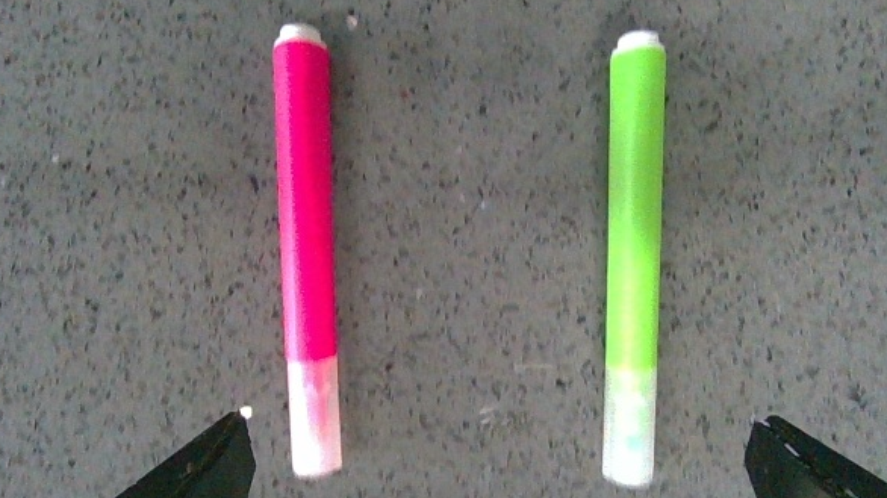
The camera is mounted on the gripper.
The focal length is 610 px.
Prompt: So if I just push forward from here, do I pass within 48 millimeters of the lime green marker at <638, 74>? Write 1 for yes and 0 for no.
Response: 0

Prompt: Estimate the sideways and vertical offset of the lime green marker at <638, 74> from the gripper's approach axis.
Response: right 46 millimeters, then up 40 millimeters

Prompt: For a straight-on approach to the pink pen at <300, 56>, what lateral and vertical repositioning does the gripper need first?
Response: left 48 millimeters, then up 44 millimeters

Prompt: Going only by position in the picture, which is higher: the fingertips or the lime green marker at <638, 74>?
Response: the lime green marker at <638, 74>

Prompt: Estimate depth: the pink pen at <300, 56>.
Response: approximately 169 millimeters

